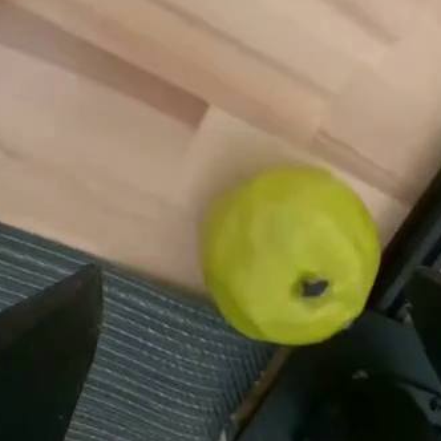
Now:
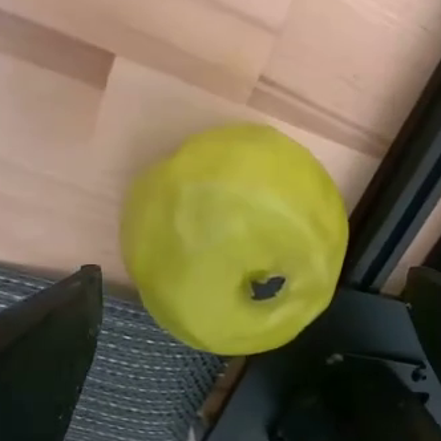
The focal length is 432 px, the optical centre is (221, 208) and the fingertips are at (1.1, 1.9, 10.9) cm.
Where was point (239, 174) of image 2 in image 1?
[302, 200]
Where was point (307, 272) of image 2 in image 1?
[346, 281]
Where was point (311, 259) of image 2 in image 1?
[350, 272]
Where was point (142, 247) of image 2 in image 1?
[222, 247]
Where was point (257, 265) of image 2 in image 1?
[309, 269]
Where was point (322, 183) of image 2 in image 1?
[363, 217]
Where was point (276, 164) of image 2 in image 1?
[330, 195]
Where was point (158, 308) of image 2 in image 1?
[227, 301]
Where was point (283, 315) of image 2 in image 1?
[325, 312]
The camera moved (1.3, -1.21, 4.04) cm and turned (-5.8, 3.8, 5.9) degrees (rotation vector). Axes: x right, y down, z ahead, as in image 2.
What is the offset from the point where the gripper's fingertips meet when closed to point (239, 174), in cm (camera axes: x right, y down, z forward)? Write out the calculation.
Match in image 1: (302, 200)
Lens distortion: small
Corrected for the turn = (302, 200) rotated by (5.8, -3.8, -5.9) degrees = (270, 150)
Disparity in x = 270 − 239 = 31 px
Pixels from centre = 270 − 221 = 49 px
Depth = (focal length × move right − pixels from centre × move ahead) / disparity = (432 × 1.3 − 49 × 4.04) / 31 = (561.6 − 197.96) / 31 = 363.64 / 31 = 11.7 cm
Right of the camera = (x − centre x) × depth / focal length = (239 − 221) × 11.7 / 432 = 0.5 cm
Down from the camera = (y − centre y) × depth / focal length = (174 − 208) × 11.7 / 432 = -0.9 cm
From the fingertips = (right, down, depth) − fingertips = (0.5, -0.9, 11.7) − (1.1, 1.9, 10.9) = (-0.6, -2.8, 0.8) cm
Between the fingers? no
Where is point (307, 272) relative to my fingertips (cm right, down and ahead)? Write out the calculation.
Match in image 1: (346, 281)
Lens distortion: small
Corrected for the turn = (346, 281) rotated by (5.8, -3.8, -5.9) degrees = (319, 224)
Disparity in y = 224 − 272 = -48 px
Pixels from centre = 224 − 208 = 16 px
Depth = (focal length × move down − pixels from centre × move ahead) / disparity = (432 × (-1.21) − 16 × 4.04) / (-48) = (-522.72 − 64.64) / (-48) = -587.36 / (-48) = 12.2 cm
Right of the camera = (x − centre x) × depth / focal length = (307 − 221) × 12.2 / 432 = 2.4 cm
Down from the camera = (y − centre y) × depth / focal length = (272 − 208) × 12.2 / 432 = 1.8 cm
From the fingertips = (right, down, depth) − fingertips = (2.4, 1.8, 12.2) − (1.1, 1.9, 10.9) = (1.3, -0.1, 1.3) cm
Between the fingers? maybe
